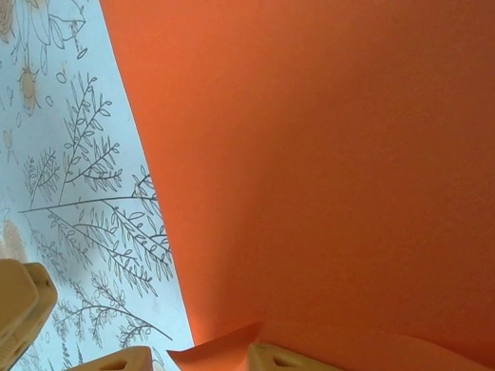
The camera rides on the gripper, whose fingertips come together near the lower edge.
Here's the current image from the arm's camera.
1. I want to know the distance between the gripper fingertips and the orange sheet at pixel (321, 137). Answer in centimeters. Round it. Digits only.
6
